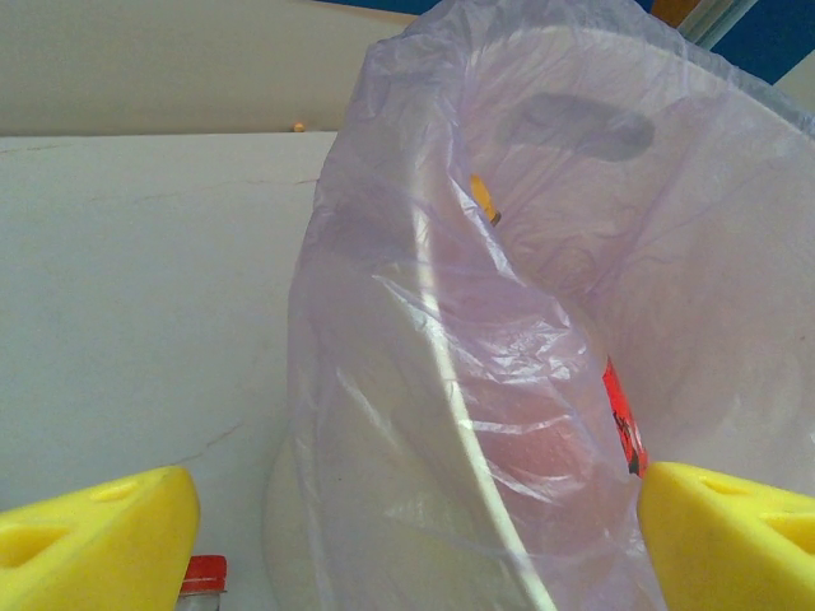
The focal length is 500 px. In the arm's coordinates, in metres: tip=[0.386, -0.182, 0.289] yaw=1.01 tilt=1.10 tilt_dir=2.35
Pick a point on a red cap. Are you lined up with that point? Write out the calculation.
Red cap: pixel (204, 575)
Where the gripper would land if lowered straight down: (238, 596)
Offset right in the picture ≈ -0.023 m
Offset up in the picture ≈ 0.007 m
Picture right, in the arm's axes = (cos(yaw), sin(yaw)) = (cos(1.01), sin(1.01)) = (0.532, 0.847)
Picture up, in the arm's axes = (-sin(yaw), cos(yaw)) = (-0.847, 0.532)
Move = offset right * picture right + offset up * picture up = -0.023 * (0.532, 0.847) + 0.007 * (-0.847, 0.532) = (-0.018, -0.016) m
Target = tip + move = (0.386, -0.182) + (-0.018, -0.016) = (0.368, -0.198) m
Distance to move = sqrt((-0.018)^2 + (-0.016)^2) = 0.024 m
Lined up (within 0.02 m)? 0.024 >= 0.02, so no
